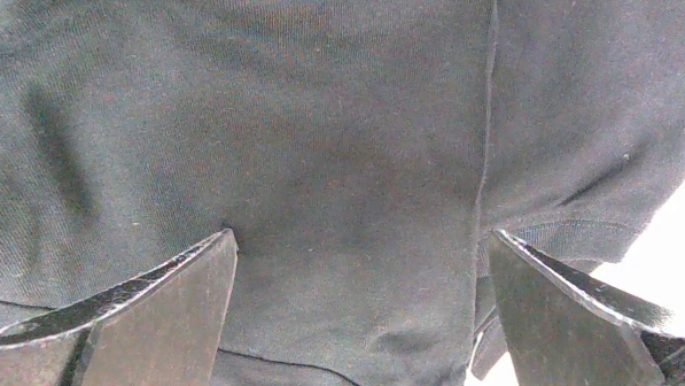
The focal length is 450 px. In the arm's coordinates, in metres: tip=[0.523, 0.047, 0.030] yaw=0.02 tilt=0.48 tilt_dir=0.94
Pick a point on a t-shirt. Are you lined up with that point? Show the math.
T-shirt: at (360, 85)
Where the gripper would land: (346, 216)
Gap right in the image ≈ 0.005 m
Gap up in the image ≈ 0.048 m
Image right, in the arm's axes = (cos(yaw), sin(yaw)) = (cos(0.02), sin(0.02)) = (1.000, 0.020)
Image up, in the arm's axes = (-sin(yaw), cos(yaw)) = (-0.020, 1.000)
Move = gap right · image right + gap up · image up = 0.005 · (1.000, 0.020) + 0.048 · (-0.020, 1.000) = (0.004, 0.048) m
New position = tip + move = (0.523, 0.047) + (0.004, 0.048) = (0.527, 0.095) m
Distance to move = √(0.004² + 0.048²) = 0.048 m
Lined up (within 0.02 m)? 0.048 ≥ 0.02, so no
